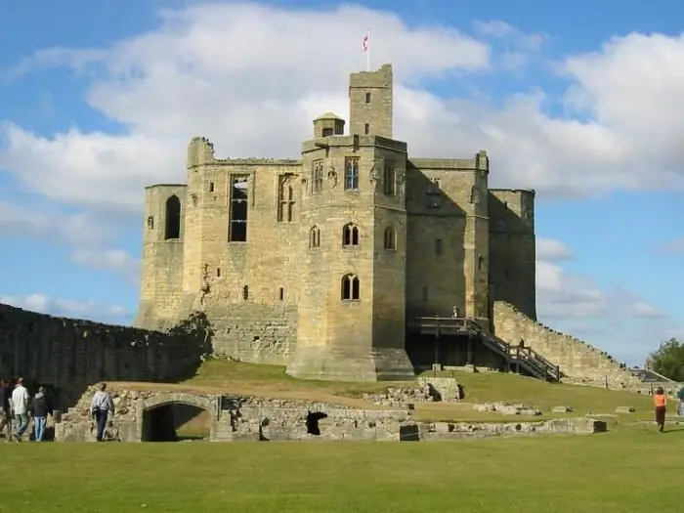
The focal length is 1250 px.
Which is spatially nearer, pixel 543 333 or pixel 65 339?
pixel 65 339

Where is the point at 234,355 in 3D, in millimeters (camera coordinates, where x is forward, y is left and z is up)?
(64688, 5570, -5091)

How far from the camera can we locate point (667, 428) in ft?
117

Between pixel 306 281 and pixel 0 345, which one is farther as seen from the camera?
pixel 306 281

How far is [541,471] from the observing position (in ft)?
77.7

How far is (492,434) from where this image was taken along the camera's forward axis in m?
37.6

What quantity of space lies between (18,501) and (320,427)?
2026 cm

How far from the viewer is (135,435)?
124 feet

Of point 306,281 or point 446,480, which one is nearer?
point 446,480

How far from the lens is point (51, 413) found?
128 feet

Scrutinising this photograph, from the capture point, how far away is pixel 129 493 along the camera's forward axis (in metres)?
19.2

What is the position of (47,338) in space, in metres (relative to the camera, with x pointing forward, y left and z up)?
(48.75, 11.45, -3.19)

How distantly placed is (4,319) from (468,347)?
26.7 metres

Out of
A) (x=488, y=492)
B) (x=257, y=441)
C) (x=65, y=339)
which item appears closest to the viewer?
(x=488, y=492)

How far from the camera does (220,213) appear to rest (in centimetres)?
6662

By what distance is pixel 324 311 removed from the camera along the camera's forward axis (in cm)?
5950

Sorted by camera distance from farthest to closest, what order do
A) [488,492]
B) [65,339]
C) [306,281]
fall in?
[306,281]
[65,339]
[488,492]

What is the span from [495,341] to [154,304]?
64.1 ft

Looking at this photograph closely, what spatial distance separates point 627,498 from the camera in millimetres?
19422

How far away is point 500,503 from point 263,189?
4889 cm

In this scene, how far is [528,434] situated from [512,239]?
3450 cm

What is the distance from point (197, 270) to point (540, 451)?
132 feet

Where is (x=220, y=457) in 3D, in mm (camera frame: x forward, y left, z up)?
(26141, 2536, -4196)
